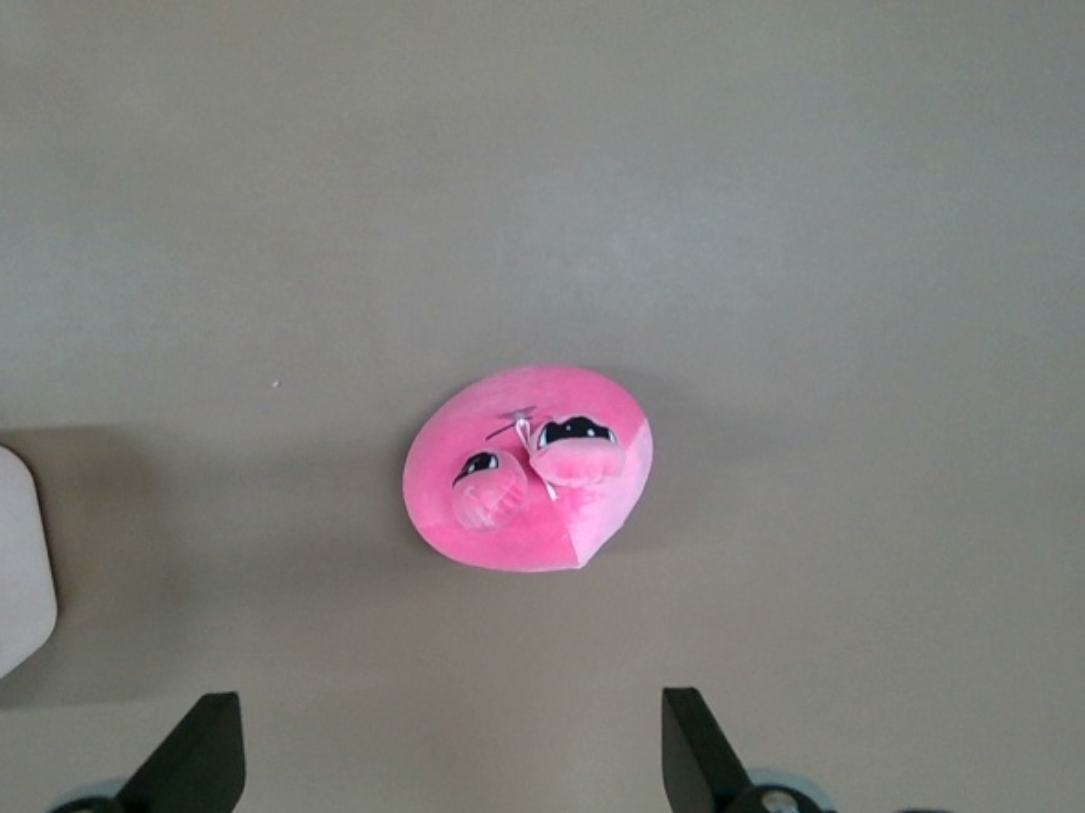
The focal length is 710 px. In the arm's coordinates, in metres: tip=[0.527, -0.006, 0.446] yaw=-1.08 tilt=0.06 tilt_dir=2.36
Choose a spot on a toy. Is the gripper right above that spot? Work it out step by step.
Toy: at (532, 469)
Spot straight below the gripper: (501, 489)
Error right in the image: about 0.018 m
Error up in the image: about 0.006 m
Image right, in the arm's axes = (cos(yaw), sin(yaw)) = (cos(-1.08), sin(-1.08)) = (0.471, -0.882)
Image up, in the arm's axes = (-sin(yaw), cos(yaw)) = (0.882, 0.471)
Move = error right * image right + error up * image up = 0.018 * (0.471, -0.882) + 0.006 * (0.882, 0.471) = (0.014, -0.013) m
Target = tip + move = (0.527, -0.006) + (0.014, -0.013) = (0.541, -0.019) m
Distance to move = sqrt(0.014^2 + (-0.013)^2) = 0.019 m
Lined up (within 0.02 m)? 0.019 < 0.02, so yes
